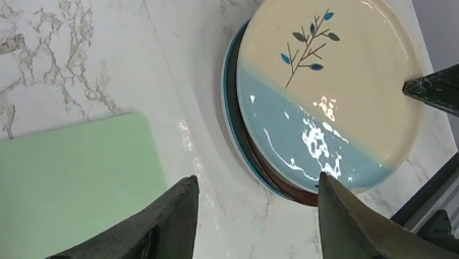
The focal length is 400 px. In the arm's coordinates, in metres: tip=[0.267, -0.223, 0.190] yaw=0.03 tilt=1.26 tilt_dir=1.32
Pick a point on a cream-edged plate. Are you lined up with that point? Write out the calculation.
Cream-edged plate: at (327, 60)
Spot straight below the gripper: (95, 216)
Gap right in the image ≈ 0.186 m
Gap up in the image ≈ 0.154 m
Image right, in the arm's axes = (cos(yaw), sin(yaw)) = (cos(0.03), sin(0.03)) = (1.000, 0.030)
Image up, in the arm's axes = (-sin(yaw), cos(yaw)) = (-0.030, 1.000)
Move = gap right × image right + gap up × image up = 0.186 × (1.000, 0.030) + 0.154 × (-0.030, 1.000) = (0.181, 0.160) m
Goal = tip + move = (0.267, -0.223) + (0.181, 0.160) = (0.448, -0.063) m
Length of the move = √(0.181² + 0.160²) = 0.242 m
Lined up (within 0.02 m)? 0.242 ≥ 0.02, so no
